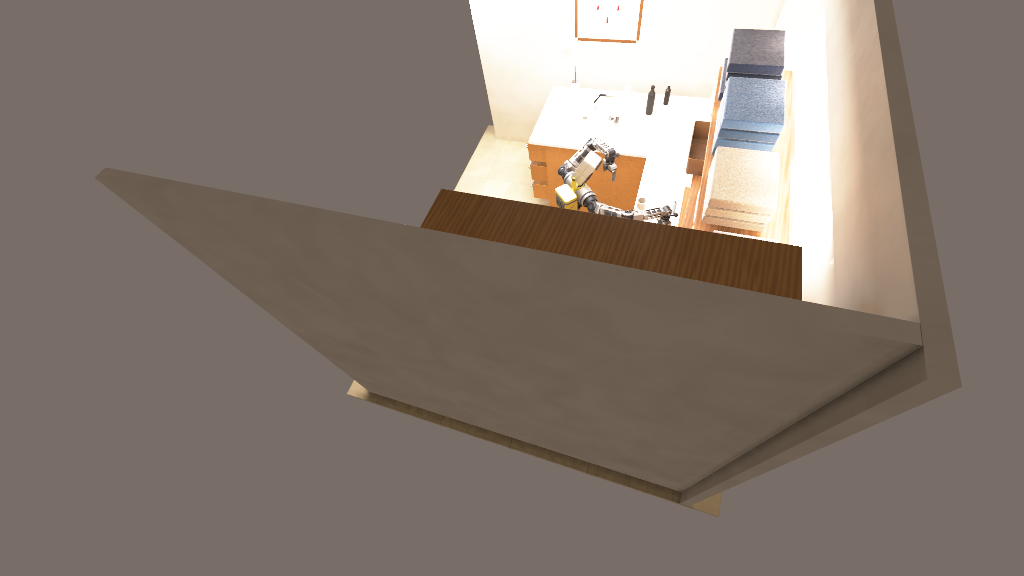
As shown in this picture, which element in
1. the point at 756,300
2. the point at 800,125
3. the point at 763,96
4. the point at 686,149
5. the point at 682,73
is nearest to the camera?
the point at 756,300

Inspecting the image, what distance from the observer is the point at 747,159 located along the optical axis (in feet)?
6.262

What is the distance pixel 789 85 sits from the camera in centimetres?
240.6

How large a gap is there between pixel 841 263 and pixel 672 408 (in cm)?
80.4

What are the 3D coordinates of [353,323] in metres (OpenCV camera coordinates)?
(-0.828, 0.185, 2.240)

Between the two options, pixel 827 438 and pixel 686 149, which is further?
pixel 686 149

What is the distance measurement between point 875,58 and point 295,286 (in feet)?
8.191

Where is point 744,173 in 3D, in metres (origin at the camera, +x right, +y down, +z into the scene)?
(1.013, -0.499, 1.869)

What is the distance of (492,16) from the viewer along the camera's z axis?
4217mm

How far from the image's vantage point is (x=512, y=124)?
5263mm

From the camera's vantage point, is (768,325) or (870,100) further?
(870,100)

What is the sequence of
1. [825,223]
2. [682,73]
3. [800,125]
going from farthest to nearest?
[682,73] → [800,125] → [825,223]

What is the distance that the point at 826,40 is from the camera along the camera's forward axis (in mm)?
2105

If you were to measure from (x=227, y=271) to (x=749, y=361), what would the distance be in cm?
235.6

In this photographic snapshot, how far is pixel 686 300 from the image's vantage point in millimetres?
1095

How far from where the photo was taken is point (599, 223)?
150.0cm

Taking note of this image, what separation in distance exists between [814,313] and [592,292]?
1.739 feet

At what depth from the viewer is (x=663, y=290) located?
1.106 metres

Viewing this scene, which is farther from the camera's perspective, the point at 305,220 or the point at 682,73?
the point at 682,73

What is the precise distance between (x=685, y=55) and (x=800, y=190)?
2.626 meters

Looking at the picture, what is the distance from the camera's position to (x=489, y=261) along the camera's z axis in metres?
1.250

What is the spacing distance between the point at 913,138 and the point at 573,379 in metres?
1.380

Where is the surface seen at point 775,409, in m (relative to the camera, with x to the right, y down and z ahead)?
(0.901, 0.415, 1.466)
